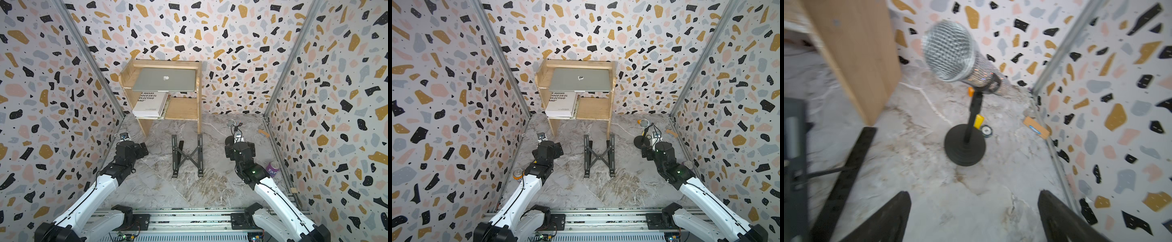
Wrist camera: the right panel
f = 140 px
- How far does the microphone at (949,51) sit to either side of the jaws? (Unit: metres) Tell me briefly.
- Something like 0.024 meters to the left.
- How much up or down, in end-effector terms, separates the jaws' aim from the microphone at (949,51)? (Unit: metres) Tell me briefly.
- Estimate: 0.085 meters up.
